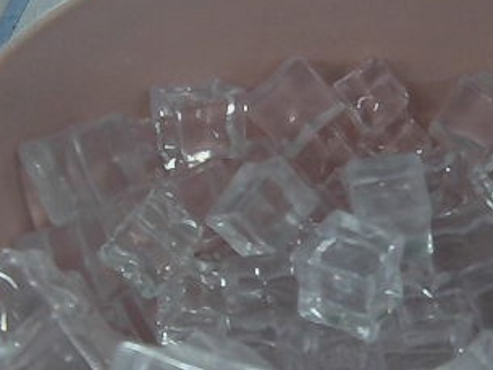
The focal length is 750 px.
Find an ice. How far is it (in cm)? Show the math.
Location: (349, 259)
Endpoints: (294, 252), (400, 296)
Size in the image = √((400 − 294)² + (296 − 252)²) = 115 px
True size ≈ 2.9 cm
Distance = focal length × true size / size in the image = 750 × 2.9 / 115 = 18.9 cm
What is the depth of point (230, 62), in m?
0.236
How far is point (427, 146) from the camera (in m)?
0.241
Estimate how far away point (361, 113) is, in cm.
23.8
